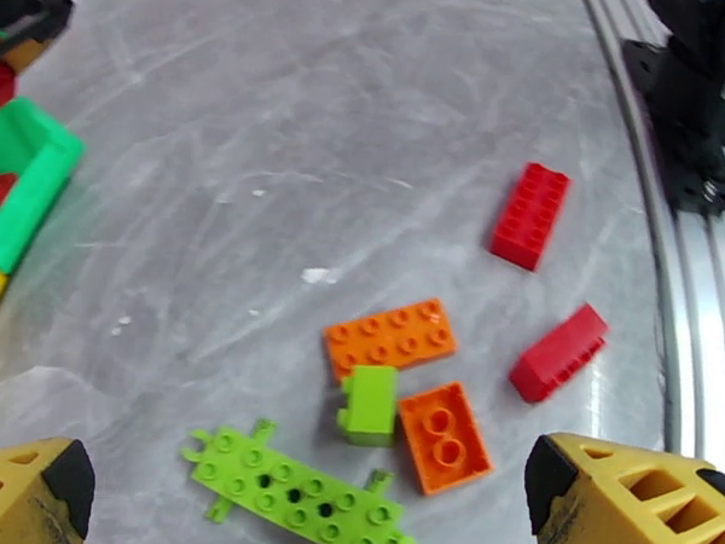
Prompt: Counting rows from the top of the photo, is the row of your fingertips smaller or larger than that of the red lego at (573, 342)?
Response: larger

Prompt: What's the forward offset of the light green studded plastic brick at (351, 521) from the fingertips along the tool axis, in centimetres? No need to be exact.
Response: roughly 5cm

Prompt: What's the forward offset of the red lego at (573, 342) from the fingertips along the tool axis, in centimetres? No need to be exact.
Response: roughly 10cm

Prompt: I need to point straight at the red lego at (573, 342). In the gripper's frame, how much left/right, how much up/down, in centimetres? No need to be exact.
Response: right: 12cm, down: 6cm

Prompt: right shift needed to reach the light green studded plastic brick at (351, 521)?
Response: yes

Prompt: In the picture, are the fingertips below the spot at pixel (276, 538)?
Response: no

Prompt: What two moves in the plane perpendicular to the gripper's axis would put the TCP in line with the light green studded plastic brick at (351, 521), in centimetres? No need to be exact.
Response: right: 2cm, down: 12cm

